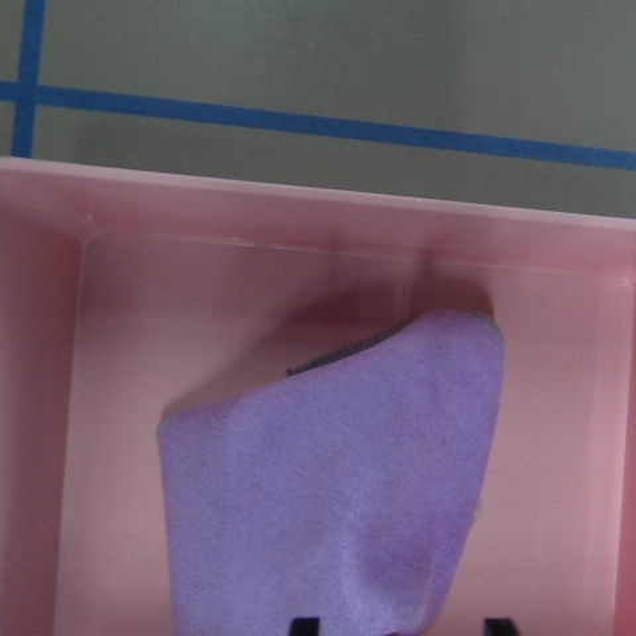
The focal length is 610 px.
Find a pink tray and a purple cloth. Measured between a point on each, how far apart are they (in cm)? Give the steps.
Pink tray: at (121, 297), depth ≈ 30.9 cm
Purple cloth: at (321, 489), depth ≈ 28.7 cm
Gap in the image plane ≈ 13.7 cm
Depth gap = 30.9 - 28.7 = 2.2 cm
Distance = √(gap in the image plane² + depth gap²) = √(13.7² + 2.2²) = 13.9 cm
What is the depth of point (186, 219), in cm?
27.5
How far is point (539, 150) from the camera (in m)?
0.339
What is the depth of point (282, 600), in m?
0.289
